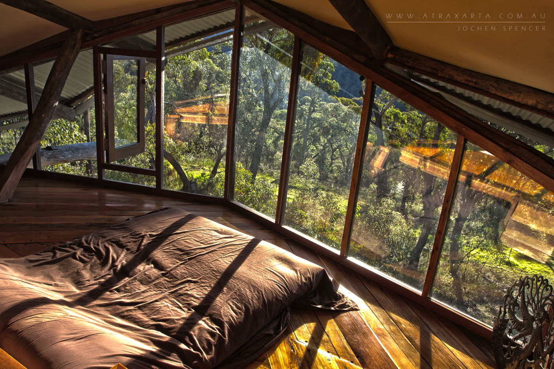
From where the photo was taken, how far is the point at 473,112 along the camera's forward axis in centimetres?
283

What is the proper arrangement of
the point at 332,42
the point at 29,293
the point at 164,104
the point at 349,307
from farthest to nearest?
the point at 164,104 > the point at 332,42 > the point at 349,307 > the point at 29,293

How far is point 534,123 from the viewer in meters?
2.43

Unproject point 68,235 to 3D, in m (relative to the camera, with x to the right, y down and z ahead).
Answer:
(-2.15, 0.53, 3.56)

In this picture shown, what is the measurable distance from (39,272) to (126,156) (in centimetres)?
306

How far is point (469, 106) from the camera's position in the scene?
2803 millimetres

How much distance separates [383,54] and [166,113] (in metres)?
3.28

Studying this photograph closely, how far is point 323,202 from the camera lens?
3803 millimetres

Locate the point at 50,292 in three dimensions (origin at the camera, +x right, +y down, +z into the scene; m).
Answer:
(-1.45, 0.69, 2.21)

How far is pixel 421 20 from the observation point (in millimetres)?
2021

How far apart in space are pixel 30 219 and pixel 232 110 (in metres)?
2.71

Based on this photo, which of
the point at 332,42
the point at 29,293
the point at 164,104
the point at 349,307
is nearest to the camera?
the point at 29,293

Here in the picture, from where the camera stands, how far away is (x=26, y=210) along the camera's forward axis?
13.6 feet

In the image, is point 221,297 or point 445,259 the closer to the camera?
point 221,297

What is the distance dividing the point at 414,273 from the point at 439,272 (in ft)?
0.78

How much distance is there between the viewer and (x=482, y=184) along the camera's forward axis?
269 cm

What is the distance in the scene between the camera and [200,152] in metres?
4.95

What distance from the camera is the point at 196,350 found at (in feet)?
6.34

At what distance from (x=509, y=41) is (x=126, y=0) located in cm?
409

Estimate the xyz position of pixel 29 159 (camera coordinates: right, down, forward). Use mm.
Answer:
(-3293, -336, 4586)

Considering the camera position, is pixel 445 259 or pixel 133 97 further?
pixel 133 97

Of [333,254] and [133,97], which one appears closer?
[333,254]

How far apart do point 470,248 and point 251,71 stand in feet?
10.4
